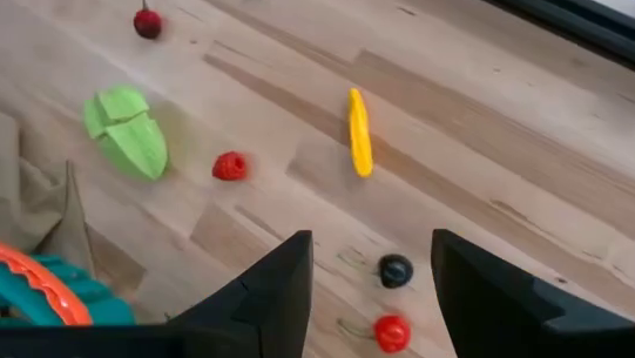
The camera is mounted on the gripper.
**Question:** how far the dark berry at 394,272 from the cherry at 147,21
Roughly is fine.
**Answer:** 0.28 meters

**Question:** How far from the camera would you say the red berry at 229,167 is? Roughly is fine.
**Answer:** 0.30 meters

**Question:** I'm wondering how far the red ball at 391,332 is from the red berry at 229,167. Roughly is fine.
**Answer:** 0.17 meters

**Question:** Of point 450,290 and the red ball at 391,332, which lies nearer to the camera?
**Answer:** point 450,290

